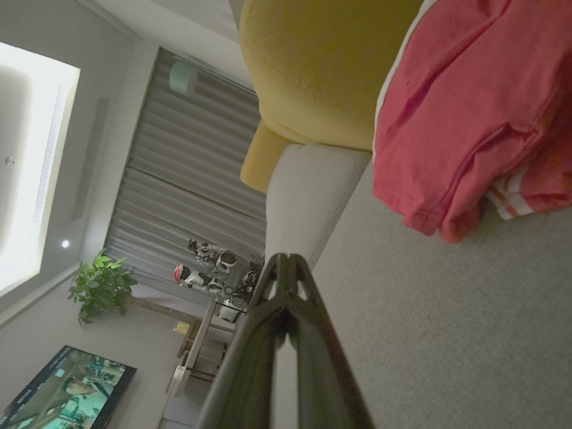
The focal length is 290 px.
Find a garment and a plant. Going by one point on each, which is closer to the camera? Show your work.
Garment: pixel (487, 114), depth ~ 15.0 cm
Plant: pixel (102, 286), depth ~ 326.5 cm
Compare the depths: 15.0 < 326.5
Closer to the camera: garment
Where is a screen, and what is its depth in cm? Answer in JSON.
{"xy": [64, 388], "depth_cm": 236.8}
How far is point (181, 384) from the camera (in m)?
2.16
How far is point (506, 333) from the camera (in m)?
0.15
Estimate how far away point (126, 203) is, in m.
3.85
